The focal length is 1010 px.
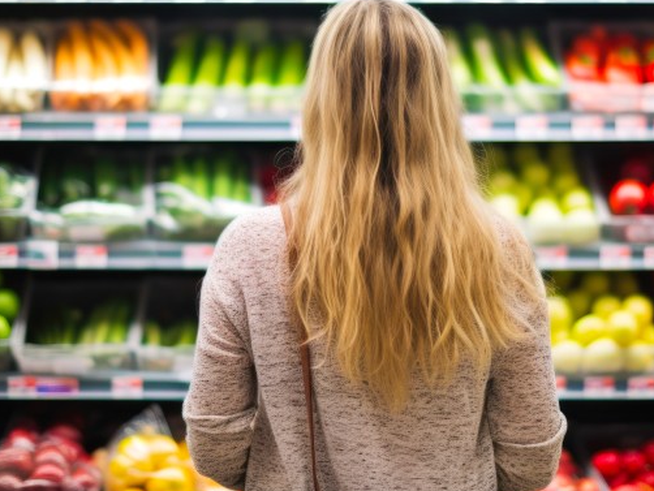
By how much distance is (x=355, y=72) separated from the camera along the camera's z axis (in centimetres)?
152

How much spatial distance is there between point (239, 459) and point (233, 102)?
148 centimetres

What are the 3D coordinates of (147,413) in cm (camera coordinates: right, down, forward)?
(-56, 52, 319)

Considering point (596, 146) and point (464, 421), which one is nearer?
point (464, 421)

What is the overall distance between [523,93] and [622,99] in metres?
0.29

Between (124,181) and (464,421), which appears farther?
(124,181)

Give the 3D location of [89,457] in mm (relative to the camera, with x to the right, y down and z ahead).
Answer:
(-723, 646, 3131)

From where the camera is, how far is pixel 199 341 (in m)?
1.69

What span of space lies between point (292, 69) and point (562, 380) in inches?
50.4

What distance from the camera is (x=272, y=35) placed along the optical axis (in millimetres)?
3410

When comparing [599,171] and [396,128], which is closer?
[396,128]

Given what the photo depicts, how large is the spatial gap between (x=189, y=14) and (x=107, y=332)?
1104mm

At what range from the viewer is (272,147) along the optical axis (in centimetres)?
343

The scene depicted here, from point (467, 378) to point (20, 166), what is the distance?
6.96 ft

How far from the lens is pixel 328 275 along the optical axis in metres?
1.54

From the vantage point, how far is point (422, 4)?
3.39 m

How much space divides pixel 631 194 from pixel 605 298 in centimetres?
38

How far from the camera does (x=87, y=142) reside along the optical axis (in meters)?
3.42

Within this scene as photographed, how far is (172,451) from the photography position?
3007mm

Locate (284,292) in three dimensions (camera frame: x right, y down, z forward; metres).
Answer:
(-0.07, 0.07, 1.61)

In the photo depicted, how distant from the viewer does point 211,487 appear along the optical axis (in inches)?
115
